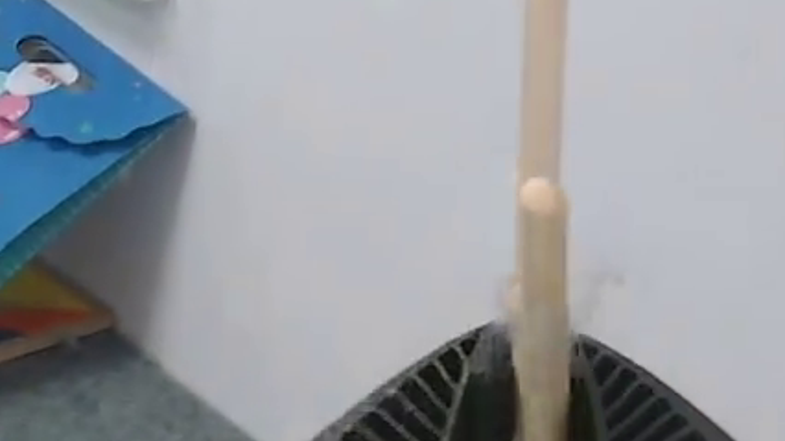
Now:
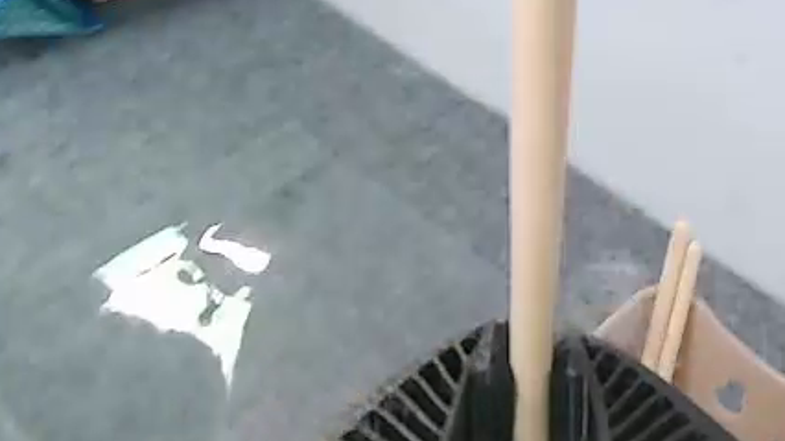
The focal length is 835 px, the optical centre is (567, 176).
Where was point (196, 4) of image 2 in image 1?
[39, 385]
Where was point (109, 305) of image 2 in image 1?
out of view
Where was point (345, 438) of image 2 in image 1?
on the gripper
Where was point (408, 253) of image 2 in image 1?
out of view
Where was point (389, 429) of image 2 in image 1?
on the gripper
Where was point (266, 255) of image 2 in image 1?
out of view
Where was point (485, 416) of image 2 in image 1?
on the gripper
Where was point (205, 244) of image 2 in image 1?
out of view
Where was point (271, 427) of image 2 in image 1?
out of view
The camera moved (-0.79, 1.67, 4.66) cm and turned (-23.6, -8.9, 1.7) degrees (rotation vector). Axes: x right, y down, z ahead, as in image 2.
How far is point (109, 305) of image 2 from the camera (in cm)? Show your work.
Same point in image 1: out of view, so can't triangulate
Depth by eye ~ 39.3 cm
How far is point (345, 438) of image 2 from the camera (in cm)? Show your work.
Same point in image 1: it moves with the camera, so can't triangulate
Depth by eye ~ 9.8 cm
